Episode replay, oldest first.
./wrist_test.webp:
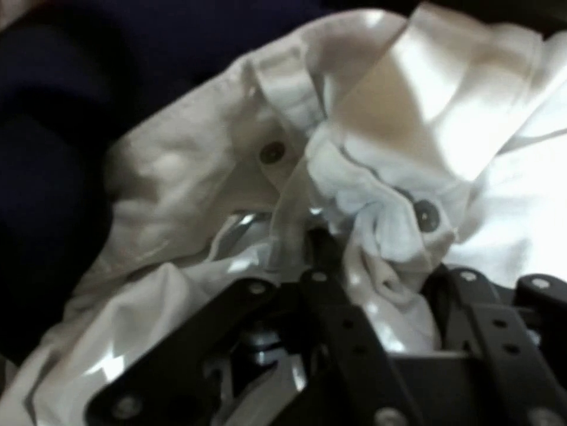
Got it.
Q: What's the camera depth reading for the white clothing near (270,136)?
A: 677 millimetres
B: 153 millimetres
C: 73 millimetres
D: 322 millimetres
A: B
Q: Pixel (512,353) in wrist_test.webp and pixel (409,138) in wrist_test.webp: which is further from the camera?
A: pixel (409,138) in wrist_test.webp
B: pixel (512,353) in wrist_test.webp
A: A
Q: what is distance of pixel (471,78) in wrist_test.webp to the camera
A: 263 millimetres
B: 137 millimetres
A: B
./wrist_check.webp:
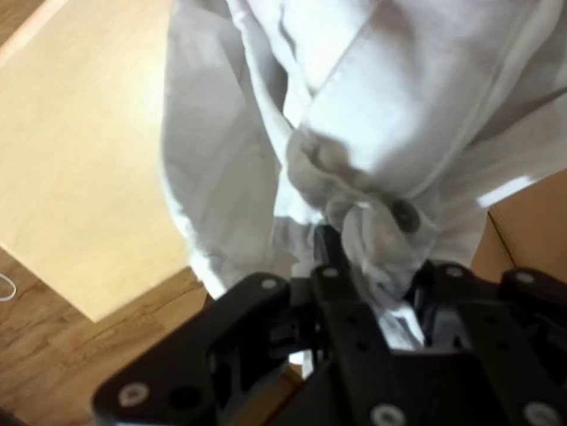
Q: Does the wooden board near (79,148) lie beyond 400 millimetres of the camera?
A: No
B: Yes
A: B
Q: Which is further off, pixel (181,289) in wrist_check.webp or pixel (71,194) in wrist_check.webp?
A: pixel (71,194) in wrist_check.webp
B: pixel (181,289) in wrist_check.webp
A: B
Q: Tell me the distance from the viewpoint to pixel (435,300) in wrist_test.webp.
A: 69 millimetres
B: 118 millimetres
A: B
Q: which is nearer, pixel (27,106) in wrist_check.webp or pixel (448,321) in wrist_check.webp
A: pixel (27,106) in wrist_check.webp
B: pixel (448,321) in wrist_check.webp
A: B
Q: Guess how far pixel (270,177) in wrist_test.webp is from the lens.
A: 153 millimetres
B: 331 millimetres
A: A
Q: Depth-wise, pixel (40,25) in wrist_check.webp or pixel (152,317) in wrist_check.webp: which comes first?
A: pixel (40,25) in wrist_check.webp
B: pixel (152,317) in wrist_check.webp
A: A
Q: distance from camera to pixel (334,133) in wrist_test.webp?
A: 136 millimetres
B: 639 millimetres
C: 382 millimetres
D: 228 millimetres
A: A
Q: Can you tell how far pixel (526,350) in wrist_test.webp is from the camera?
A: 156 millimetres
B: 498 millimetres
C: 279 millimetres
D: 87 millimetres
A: D
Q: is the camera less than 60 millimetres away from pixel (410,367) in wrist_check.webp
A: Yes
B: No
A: B
